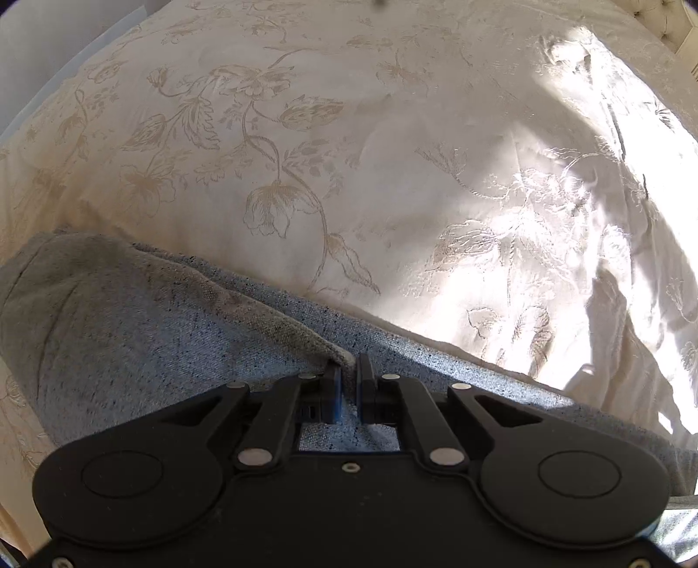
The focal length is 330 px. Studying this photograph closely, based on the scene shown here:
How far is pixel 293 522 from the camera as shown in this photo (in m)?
0.043

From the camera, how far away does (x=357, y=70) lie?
0.994ft

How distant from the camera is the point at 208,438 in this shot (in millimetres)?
62

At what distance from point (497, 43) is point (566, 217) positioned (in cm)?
34.7

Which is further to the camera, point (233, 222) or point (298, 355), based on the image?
point (233, 222)

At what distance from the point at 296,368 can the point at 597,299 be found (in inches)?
10.42

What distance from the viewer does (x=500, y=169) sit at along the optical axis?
0.883ft

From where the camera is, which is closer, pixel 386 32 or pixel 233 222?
pixel 233 222

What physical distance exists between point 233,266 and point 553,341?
25.3 cm

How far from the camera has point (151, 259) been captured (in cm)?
18.0

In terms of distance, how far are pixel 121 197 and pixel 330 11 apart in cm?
40.0

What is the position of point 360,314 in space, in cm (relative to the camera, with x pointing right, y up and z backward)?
(0.5, -1.9, -21.9)

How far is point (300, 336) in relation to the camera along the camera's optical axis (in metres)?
0.155

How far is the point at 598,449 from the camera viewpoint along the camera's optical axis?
5.1 centimetres

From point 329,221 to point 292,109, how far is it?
13.2cm

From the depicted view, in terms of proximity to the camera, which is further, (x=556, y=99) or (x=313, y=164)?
(x=556, y=99)

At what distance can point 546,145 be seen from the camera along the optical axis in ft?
0.954

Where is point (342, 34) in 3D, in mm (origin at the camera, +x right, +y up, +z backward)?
(-14, 330, -333)

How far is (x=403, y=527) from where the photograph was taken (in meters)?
0.042

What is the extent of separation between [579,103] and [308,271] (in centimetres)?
47.9

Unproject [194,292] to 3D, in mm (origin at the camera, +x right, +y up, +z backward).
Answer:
(-92, -4, -172)

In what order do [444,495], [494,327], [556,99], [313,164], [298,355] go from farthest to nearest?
[556,99], [313,164], [494,327], [298,355], [444,495]

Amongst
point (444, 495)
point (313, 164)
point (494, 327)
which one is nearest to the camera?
point (444, 495)
